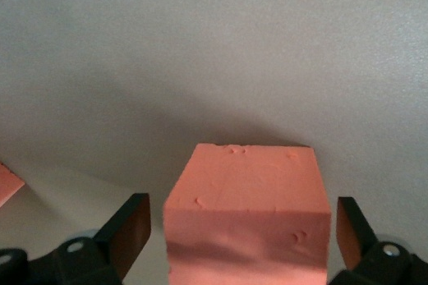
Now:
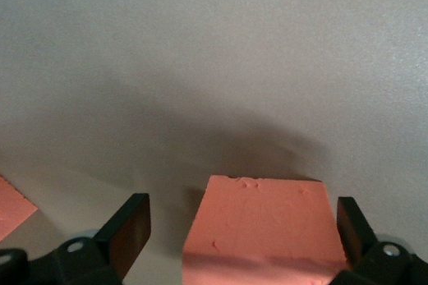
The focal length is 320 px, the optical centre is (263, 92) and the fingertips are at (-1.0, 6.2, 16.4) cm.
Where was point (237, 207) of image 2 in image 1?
[222, 169]
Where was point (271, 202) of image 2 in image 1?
[258, 165]
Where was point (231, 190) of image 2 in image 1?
[217, 156]
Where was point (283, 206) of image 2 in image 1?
[269, 168]
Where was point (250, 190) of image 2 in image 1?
[237, 156]
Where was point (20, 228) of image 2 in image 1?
[8, 204]
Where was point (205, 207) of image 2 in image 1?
[190, 170]
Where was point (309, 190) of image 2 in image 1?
[297, 154]
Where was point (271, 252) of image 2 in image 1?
[255, 206]
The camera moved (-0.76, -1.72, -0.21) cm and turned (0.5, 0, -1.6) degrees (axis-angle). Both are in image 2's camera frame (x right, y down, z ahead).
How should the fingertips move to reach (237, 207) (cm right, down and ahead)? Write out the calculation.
Same point in image 1: (222, 169)
Lens distortion: small
With the camera's turn undone = (222, 169) rotated by (-0.5, 0, 1.6) degrees = (220, 171)
Shift in y = 171 − 207 = -36 px
Pixels from centre = 171 − 92 = 79 px
Depth = (focal length × move down − pixels from centre × move ahead) ÷ shift = (320 × (-1.72) − 79 × (-0.21)) ÷ (-36) = (-550.4 − (-16.59)) ÷ (-36) = -533.81 ÷ (-36) = 14.8 cm
Right of the camera = (x − centre x) × depth ÷ focal length = (237 − 263) × 14.8 ÷ 320 = -1.2 cm
Down from the camera = (y − centre y) × depth ÷ focal length = (207 − 92) × 14.8 ÷ 320 = 5.3 cm
Offset = (right, down, depth) − fingertips = (-1.2, 5.3, 14.8) − (-1.0, 6.2, 16.4) = (-0.2, -0.9, -1.6) cm
Between the fingers? maybe
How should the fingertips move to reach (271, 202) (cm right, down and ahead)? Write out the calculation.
Same point in image 1: (258, 165)
Lens distortion: small
With the camera's turn undone = (258, 165) rotated by (-0.5, 0, 1.6) degrees = (256, 168)
Shift in y = 168 − 202 = -34 px
Pixels from centre = 168 − 92 = 76 px
Depth = (focal length × move down − pixels from centre × move ahead) ÷ shift = (320 × (-1.72) − 76 × (-0.21)) ÷ (-34) = (-550.4 − (-15.96)) ÷ (-34) = -534.44 ÷ (-34) = 15.7 cm
Right of the camera = (x − centre x) × depth ÷ focal length = (271 − 263) × 15.7 ÷ 320 = 0.4 cm
Down from the camera = (y − centre y) × depth ÷ focal length = (202 − 92) × 15.7 ÷ 320 = 5.4 cm
Offset = (right, down, depth) − fingertips = (0.4, 5.4, 15.7) − (-1.0, 6.2, 16.4) = (1.4, -0.8, -0.7) cm
Between the fingers? yes
